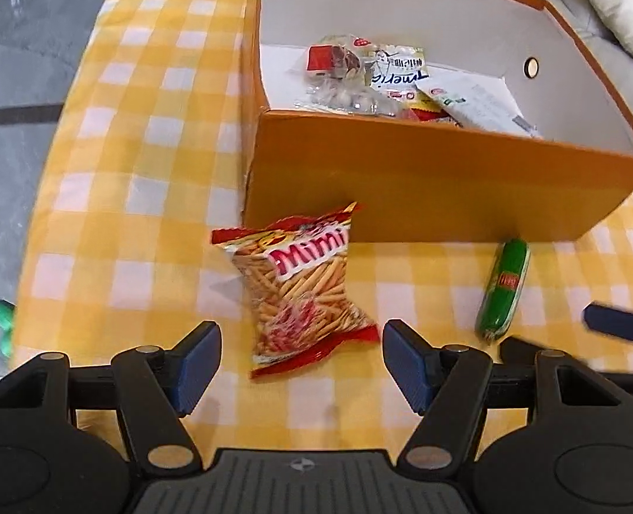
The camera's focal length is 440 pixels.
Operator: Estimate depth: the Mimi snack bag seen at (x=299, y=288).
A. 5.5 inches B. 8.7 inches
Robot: B
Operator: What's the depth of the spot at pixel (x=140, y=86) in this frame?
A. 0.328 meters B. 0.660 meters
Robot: A
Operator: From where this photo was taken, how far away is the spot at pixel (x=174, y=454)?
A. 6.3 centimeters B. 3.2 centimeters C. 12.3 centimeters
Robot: A
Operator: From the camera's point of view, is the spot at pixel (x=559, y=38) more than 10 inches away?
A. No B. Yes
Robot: B
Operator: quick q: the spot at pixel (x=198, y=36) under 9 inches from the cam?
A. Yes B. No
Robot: B
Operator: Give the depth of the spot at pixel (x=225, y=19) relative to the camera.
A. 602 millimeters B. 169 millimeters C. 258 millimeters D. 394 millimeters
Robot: D
